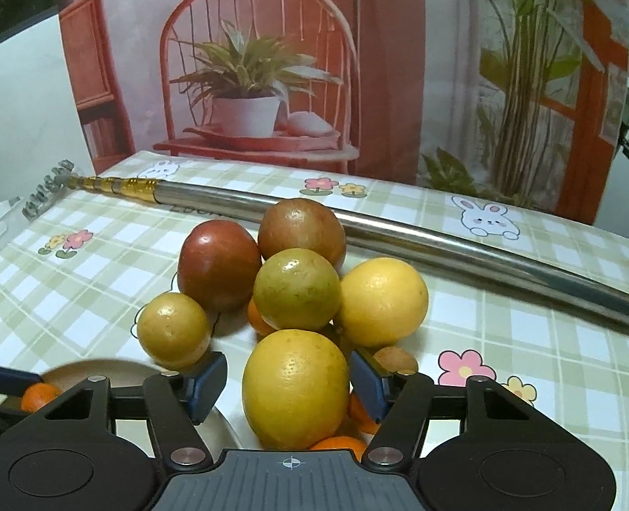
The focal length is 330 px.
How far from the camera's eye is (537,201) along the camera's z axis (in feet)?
1.70

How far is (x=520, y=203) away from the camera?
1.761 feet

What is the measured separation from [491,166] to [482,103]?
116 millimetres

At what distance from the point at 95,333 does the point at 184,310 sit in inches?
4.11

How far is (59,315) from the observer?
23.2 cm

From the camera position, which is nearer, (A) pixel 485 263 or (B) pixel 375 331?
(B) pixel 375 331

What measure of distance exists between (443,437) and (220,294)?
16.2 cm

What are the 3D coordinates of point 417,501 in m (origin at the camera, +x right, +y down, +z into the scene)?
(0.017, 0.038, 0.041)

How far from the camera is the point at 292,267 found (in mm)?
174

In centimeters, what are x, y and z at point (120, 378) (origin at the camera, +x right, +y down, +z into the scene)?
(-10.9, 6.8, 15.8)

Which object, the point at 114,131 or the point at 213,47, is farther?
the point at 114,131

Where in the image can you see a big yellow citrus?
(295, 387)

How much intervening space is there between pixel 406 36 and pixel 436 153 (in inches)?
8.39

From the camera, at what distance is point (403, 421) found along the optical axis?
0.07 m

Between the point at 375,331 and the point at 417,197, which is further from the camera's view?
the point at 417,197

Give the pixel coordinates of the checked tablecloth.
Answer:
(528, 338)

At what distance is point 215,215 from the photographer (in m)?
0.35

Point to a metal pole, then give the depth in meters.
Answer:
(429, 246), 0.260 meters

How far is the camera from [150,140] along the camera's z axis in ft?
2.29

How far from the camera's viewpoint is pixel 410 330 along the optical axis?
0.618 ft
